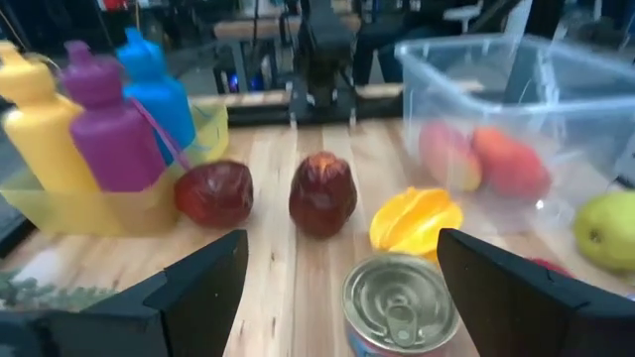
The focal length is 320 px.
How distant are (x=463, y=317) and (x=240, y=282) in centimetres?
6.6

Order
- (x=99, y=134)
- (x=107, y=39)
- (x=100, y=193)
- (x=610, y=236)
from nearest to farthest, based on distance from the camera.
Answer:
1. (x=610, y=236)
2. (x=99, y=134)
3. (x=100, y=193)
4. (x=107, y=39)

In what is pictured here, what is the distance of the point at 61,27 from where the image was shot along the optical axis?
13.649ft

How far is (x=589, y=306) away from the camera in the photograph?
2.27 inches

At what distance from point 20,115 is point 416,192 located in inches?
16.14

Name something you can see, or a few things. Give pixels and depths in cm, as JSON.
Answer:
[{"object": "upright can", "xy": [402, 302], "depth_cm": 23.2}]

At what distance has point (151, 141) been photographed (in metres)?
0.338

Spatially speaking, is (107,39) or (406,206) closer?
(406,206)

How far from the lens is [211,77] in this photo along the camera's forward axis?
12.007 feet

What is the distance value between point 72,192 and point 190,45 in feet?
14.000

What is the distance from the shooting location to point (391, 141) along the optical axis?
1.716 ft

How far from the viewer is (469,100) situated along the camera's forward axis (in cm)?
26.3

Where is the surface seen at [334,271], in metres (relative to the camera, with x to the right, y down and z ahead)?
(0.015, 0.087, 0.312)

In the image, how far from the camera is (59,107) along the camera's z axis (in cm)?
33.1

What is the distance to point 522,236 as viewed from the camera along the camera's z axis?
33.3 centimetres

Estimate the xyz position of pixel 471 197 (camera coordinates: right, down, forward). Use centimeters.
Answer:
(14.8, 1.6, 31.1)

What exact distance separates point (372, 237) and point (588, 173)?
21.0cm

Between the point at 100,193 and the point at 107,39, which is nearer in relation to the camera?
the point at 100,193
